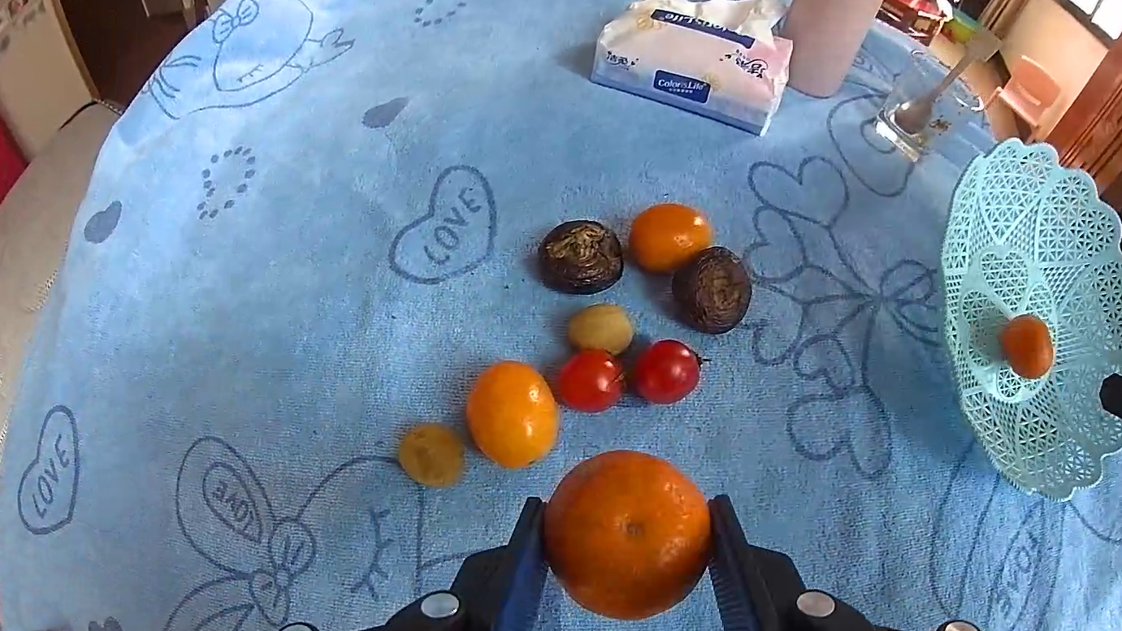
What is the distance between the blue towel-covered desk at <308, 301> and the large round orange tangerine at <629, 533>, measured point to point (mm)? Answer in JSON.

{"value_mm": 222}

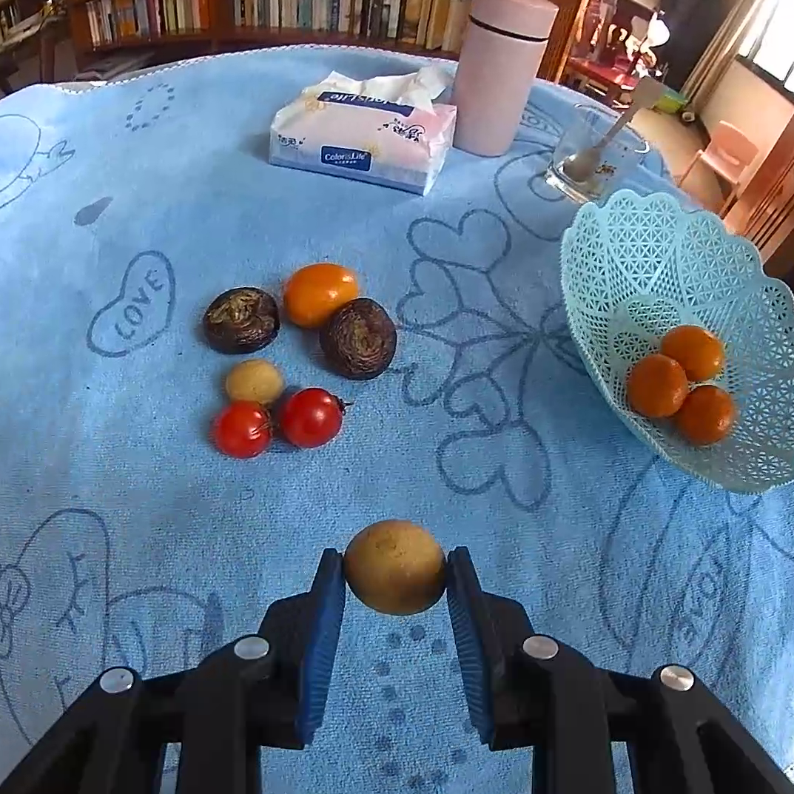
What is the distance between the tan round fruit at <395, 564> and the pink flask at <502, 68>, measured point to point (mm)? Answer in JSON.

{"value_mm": 359}

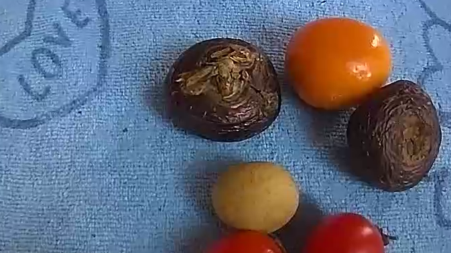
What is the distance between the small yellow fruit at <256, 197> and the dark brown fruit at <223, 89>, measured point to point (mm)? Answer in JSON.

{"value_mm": 38}

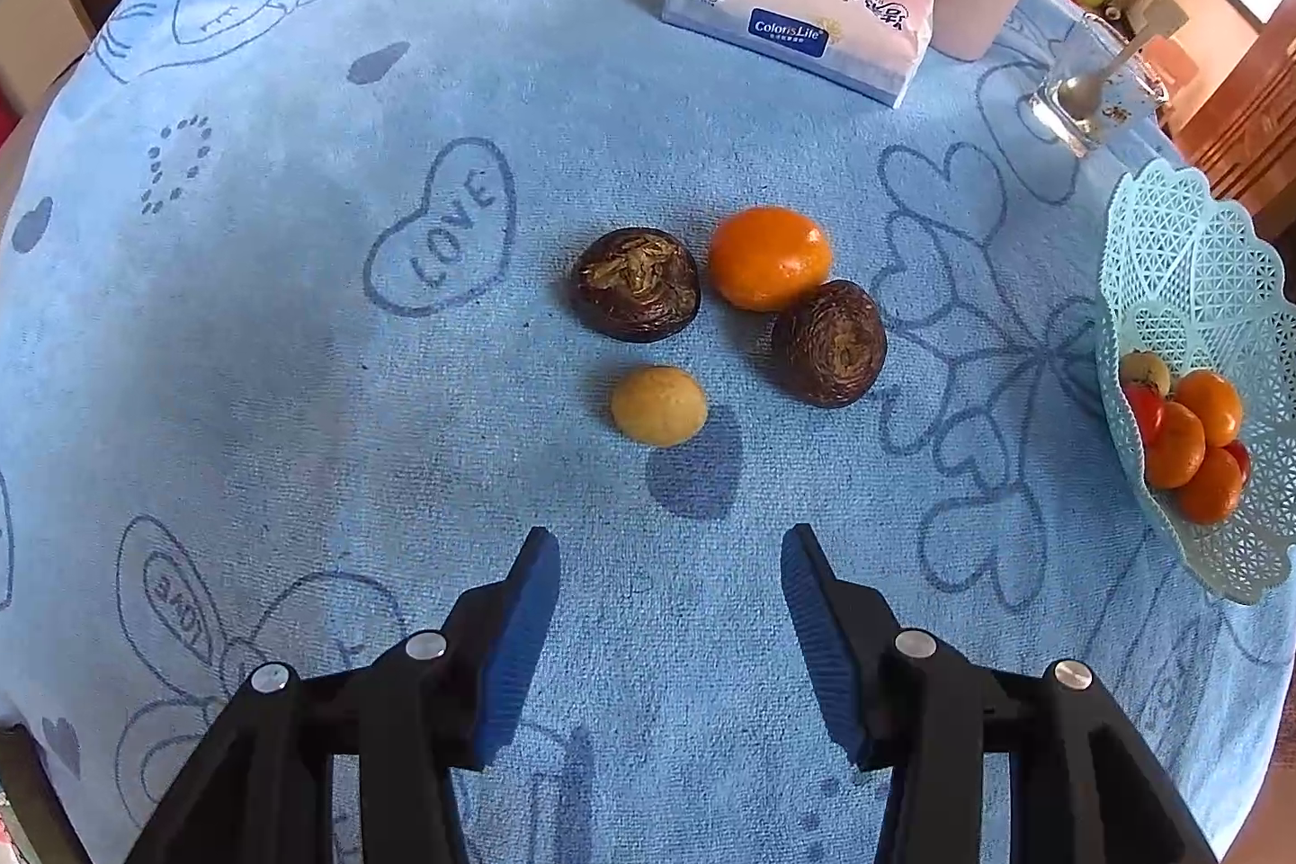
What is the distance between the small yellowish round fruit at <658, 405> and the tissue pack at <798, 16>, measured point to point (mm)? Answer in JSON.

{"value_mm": 192}

